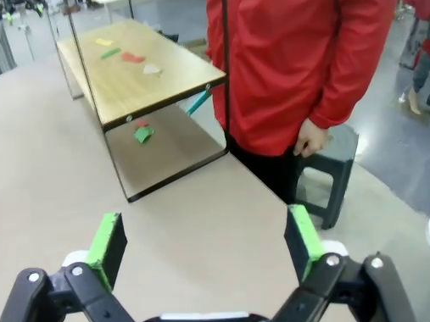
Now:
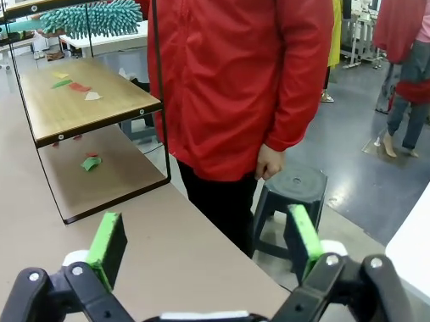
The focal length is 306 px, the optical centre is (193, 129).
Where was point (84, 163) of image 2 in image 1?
[136, 135]
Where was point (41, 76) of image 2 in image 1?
[84, 44]
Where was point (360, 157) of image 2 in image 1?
[384, 112]
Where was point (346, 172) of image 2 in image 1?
[372, 127]
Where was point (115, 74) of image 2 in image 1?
[167, 41]
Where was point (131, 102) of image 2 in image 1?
[194, 76]
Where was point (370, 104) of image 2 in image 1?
[393, 57]
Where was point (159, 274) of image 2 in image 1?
[233, 250]
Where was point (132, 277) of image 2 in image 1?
[208, 255]
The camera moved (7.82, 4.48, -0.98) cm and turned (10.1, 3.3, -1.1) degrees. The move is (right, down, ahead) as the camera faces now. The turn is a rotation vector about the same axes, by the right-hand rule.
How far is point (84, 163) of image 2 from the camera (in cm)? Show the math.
In image 1: (136, 135)
Lens distortion: too large to triangulate
Depth ≈ 61.6 cm
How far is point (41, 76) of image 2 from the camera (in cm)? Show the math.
In image 1: (84, 44)
Lens distortion: too large to triangulate
Depth ≈ 65.1 cm
